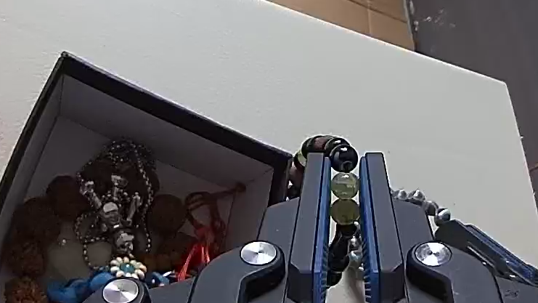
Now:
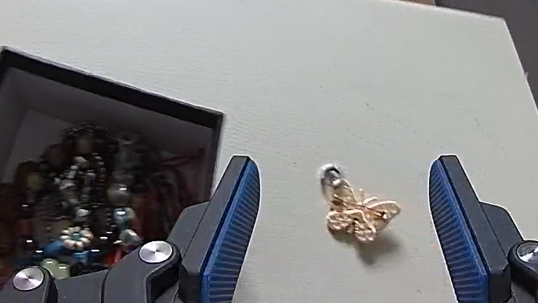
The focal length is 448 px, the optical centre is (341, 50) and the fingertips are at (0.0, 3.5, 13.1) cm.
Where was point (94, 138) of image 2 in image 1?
[138, 158]
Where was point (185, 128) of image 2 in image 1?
[231, 159]
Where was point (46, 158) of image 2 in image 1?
[85, 175]
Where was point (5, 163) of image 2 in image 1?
[32, 175]
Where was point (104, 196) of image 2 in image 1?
[146, 221]
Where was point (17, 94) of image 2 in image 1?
[58, 102]
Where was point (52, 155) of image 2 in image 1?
[91, 172]
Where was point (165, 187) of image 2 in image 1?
[204, 215]
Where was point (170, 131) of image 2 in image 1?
[209, 160]
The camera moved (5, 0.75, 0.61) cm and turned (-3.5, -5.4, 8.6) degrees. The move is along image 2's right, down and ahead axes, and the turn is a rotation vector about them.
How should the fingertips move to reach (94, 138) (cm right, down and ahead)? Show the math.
Same point in image 1: (138, 158)
Lens distortion: too large to triangulate
Estimated depth: about 17.6 cm
Right of the camera: about -11.1 cm
Down from the camera: about 3.9 cm
Offset = (right, down, depth) - fingertips = (-11.1, 3.9, 17.6) - (0.0, 3.5, 13.1) = (-11.1, 0.4, 4.5) cm
Would the fingertips close on that exact spot? no
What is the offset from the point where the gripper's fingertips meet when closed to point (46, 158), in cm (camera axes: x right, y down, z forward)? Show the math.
Same point in image 1: (85, 175)
Lens distortion: too large to triangulate
Estimated depth: about 16.7 cm
Right of the camera: about -13.4 cm
Down from the camera: about 4.9 cm
Offset = (right, down, depth) - fingertips = (-13.4, 4.9, 16.7) - (0.0, 3.5, 13.1) = (-13.4, 1.4, 3.6) cm
Would the fingertips close on that exact spot? no
